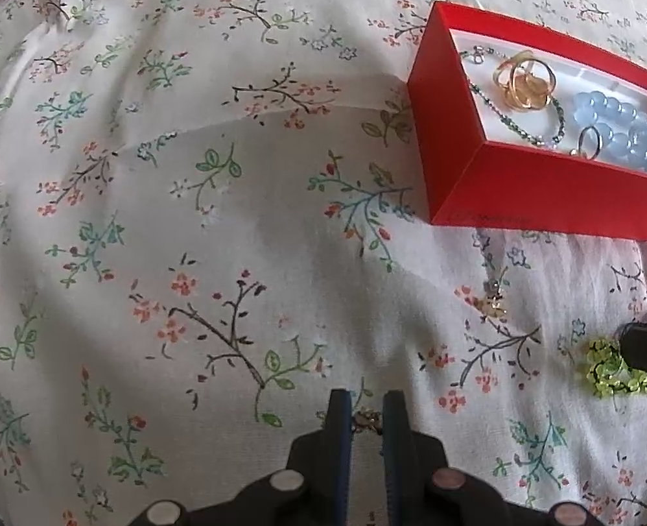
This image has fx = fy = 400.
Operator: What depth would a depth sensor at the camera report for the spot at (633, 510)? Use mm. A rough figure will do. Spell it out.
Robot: one hundred eighteen millimetres
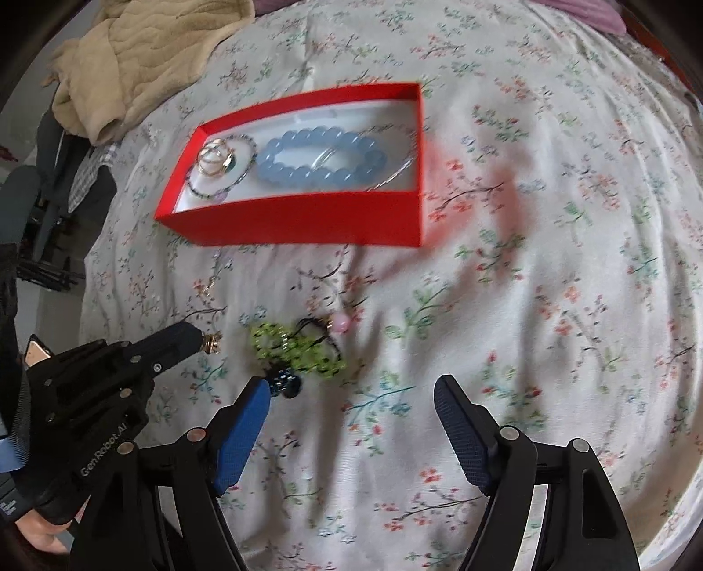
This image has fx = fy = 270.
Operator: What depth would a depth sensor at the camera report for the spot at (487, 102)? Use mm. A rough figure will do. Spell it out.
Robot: one hundred fifty-seven millimetres
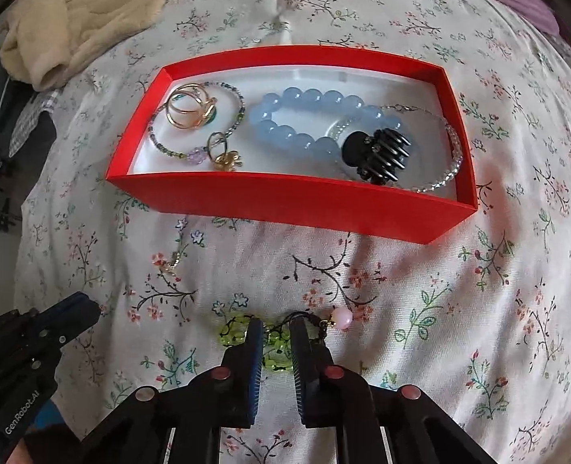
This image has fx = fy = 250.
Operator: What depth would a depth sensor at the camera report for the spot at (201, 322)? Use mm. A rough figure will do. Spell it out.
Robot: one hundred thirty-eight millimetres
